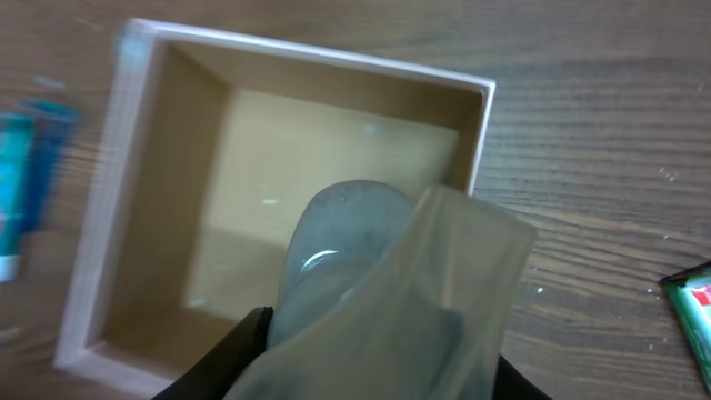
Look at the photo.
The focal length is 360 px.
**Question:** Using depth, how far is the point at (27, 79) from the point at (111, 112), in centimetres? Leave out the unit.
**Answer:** 9.2

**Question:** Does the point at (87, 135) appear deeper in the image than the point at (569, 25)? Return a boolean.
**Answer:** true

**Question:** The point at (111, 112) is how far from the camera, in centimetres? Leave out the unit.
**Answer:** 30.8

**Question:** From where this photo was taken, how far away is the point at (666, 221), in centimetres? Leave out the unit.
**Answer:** 24.4

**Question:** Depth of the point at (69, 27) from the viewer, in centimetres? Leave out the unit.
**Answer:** 31.7

